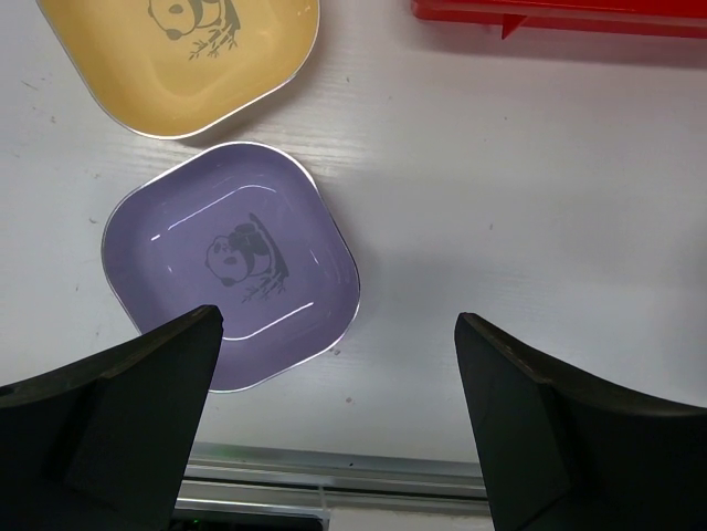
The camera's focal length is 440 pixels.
depth of pixel x=484, y=129 - 29.1 cm
lavender dish pixel - x=232, y=266
pixel x=689, y=219 distance to camera - 30.6 cm
